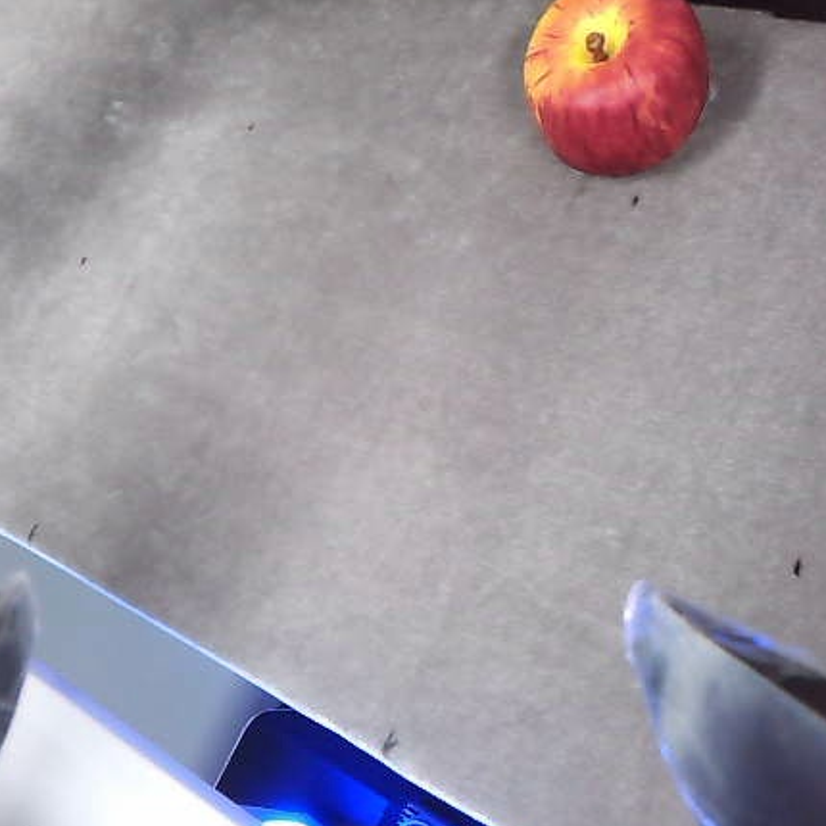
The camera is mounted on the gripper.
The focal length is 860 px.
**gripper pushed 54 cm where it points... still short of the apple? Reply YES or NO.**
NO

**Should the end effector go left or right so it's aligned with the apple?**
right

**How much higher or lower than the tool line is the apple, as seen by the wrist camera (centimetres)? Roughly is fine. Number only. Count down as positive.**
-9

